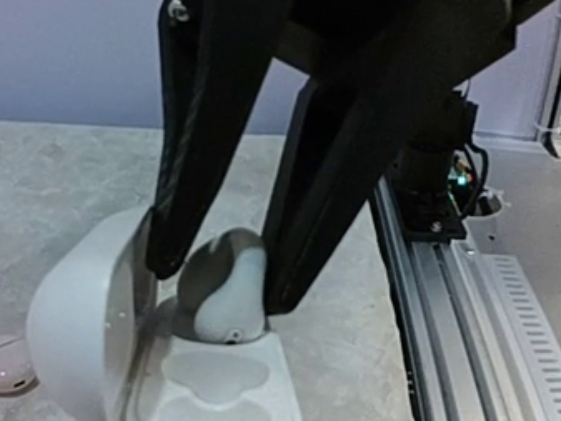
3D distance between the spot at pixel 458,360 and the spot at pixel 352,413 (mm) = 105
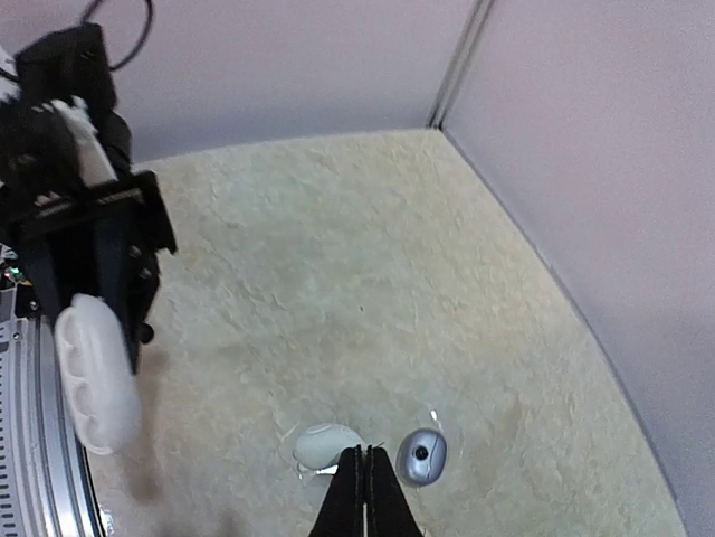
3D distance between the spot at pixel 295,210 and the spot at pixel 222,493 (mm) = 389
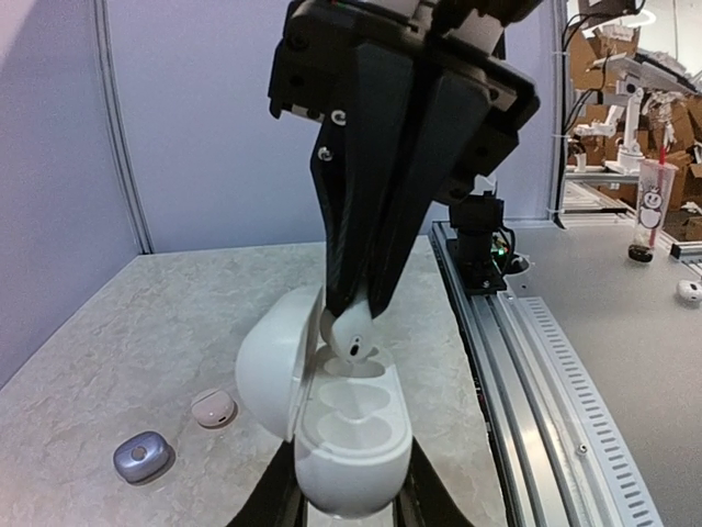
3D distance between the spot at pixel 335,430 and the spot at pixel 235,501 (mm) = 298
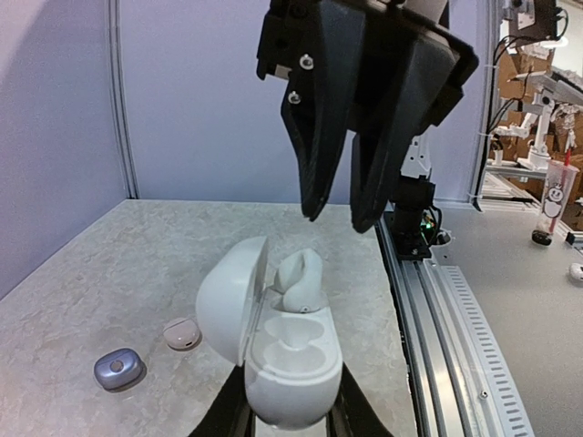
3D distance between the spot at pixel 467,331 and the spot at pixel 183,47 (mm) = 888
